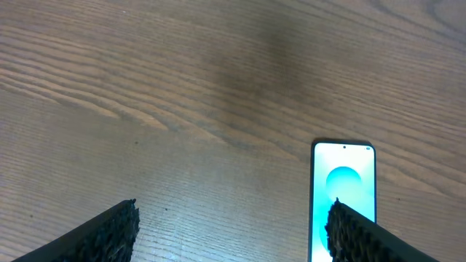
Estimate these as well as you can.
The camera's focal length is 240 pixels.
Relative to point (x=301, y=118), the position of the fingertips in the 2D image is lower.
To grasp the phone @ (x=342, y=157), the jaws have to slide right.
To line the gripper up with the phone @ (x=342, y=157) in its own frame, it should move 130 millimeters right and 80 millimeters down.
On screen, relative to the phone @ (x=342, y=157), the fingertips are lower.
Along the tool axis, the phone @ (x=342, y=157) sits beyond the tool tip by 169 millimeters.
